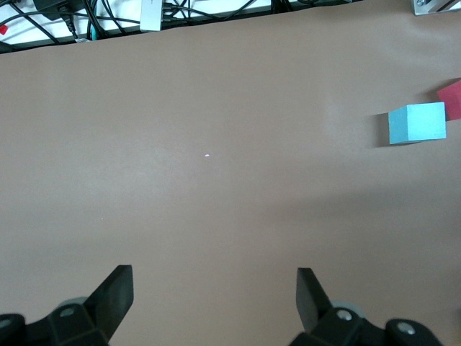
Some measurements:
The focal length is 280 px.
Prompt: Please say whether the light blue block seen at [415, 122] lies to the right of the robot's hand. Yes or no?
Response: yes

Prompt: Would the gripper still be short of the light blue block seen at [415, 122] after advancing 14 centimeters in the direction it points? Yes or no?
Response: yes

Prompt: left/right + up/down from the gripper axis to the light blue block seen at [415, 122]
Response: 30.8 centimeters to the right and 12.3 centimeters up

